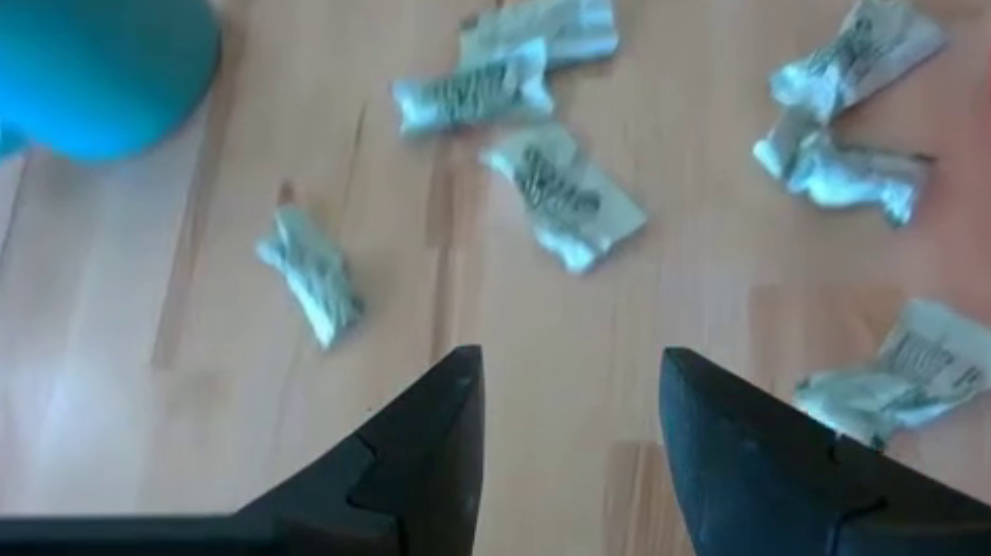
1. Using column numbers that increase to the right, is the column of the cup the bigger number compared with the packet at (586, 217)?
no
2. From the viewpoint of someone facing the lens, which side is the cup on when compared to the packet at (586, 217), left or right?
right
3. If the items were listed from top to bottom as they appear in the image, would the cup come before the packet at (586, 217)?
yes
